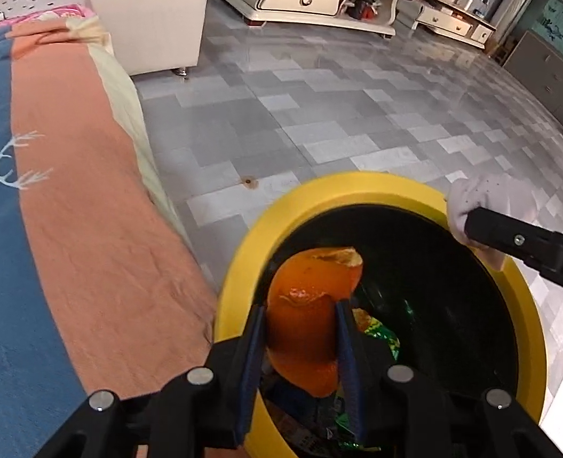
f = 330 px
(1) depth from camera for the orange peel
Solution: About 0.11 m.
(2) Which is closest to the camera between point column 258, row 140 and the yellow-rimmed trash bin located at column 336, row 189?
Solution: The yellow-rimmed trash bin located at column 336, row 189.
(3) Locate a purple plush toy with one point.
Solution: Not in this picture.
